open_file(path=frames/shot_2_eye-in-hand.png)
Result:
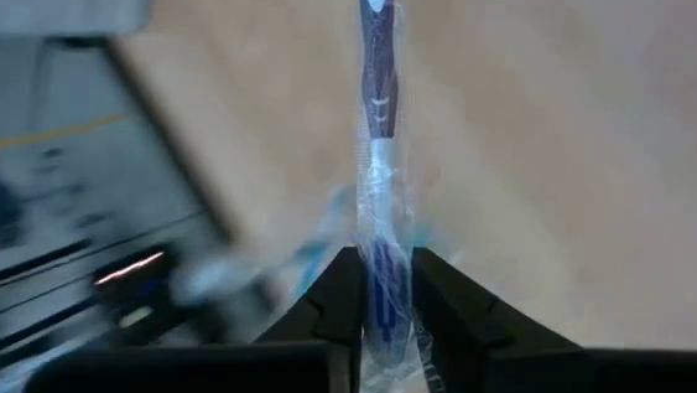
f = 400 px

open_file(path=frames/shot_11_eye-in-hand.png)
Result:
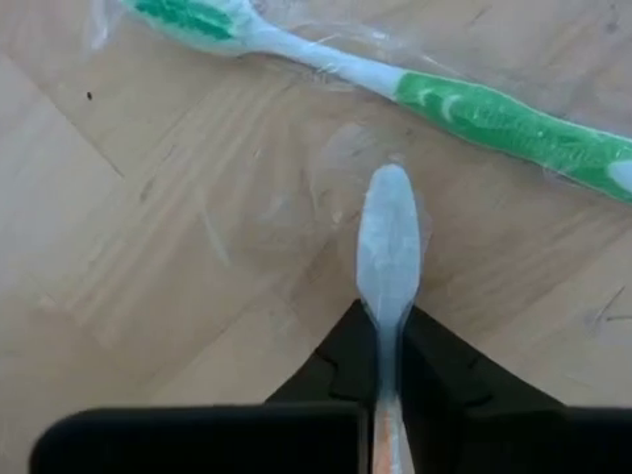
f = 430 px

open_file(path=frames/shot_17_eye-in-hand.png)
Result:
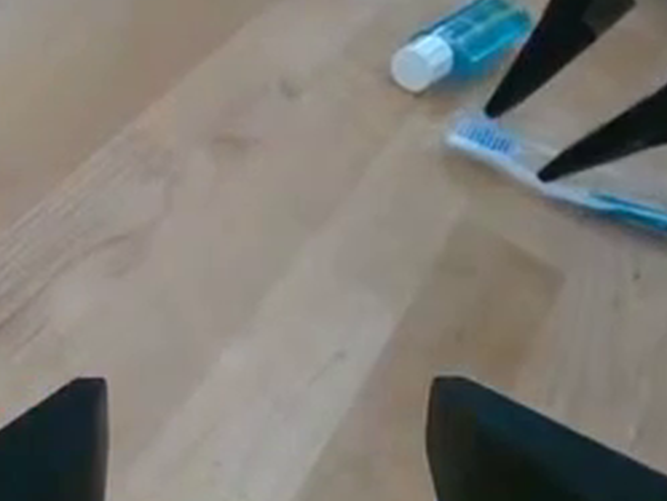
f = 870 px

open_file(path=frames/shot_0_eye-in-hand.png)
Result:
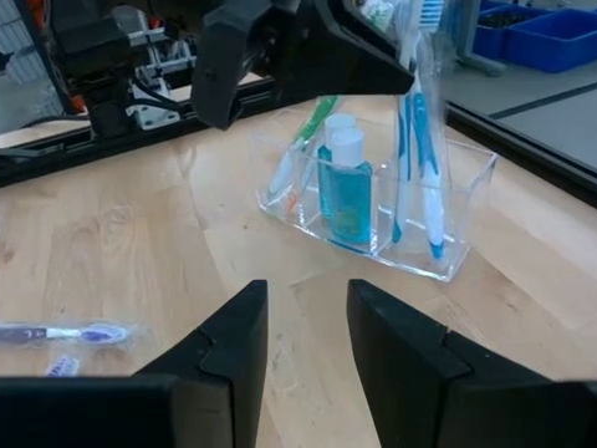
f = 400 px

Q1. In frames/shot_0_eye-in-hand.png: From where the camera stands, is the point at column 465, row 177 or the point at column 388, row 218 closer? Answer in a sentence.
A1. Depth-wise, of the point at column 465, row 177 and the point at column 388, row 218, the nearer is the point at column 388, row 218.

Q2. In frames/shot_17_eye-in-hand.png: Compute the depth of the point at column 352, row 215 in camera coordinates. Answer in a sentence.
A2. The point at column 352, row 215 lies at roughly 367 millimetres from the camera.

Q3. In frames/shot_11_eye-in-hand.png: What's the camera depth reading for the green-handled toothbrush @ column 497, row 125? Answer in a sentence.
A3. By my estimate, the green-handled toothbrush @ column 497, row 125 is 93 millimetres from the camera.

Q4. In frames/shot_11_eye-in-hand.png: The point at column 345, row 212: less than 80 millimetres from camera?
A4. No

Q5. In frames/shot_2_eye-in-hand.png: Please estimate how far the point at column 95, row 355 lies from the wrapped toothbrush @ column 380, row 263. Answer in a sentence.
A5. The Euclidean distance from the point at column 95, row 355 to the wrapped toothbrush @ column 380, row 263 measures 69 millimetres.

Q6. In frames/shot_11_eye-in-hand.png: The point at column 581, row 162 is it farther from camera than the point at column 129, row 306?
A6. No

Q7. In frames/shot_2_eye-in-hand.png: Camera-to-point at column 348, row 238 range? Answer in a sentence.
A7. The z-distance from the camera to the point at column 348, row 238 is 362 millimetres.

